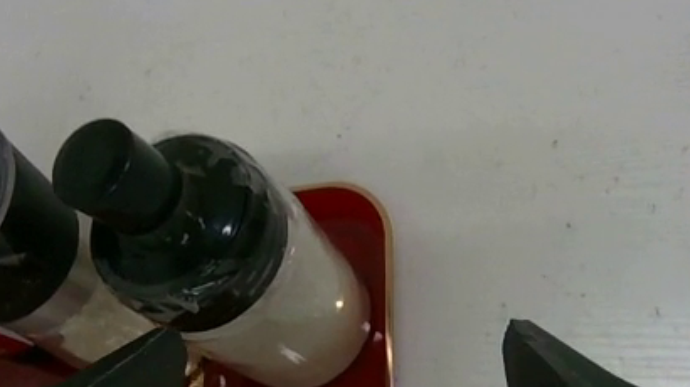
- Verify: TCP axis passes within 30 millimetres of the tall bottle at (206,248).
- no
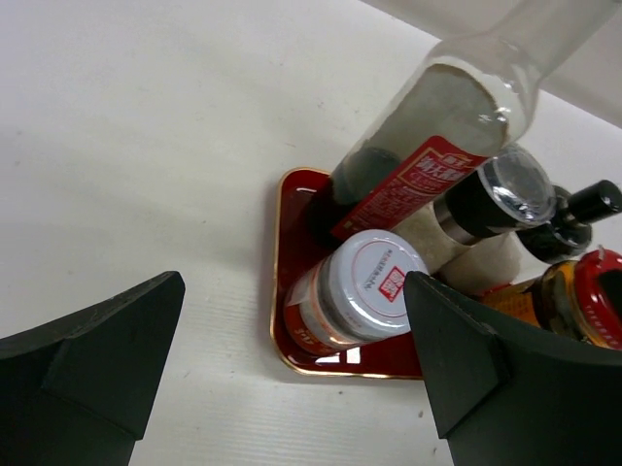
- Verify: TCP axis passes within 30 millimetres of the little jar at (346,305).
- no
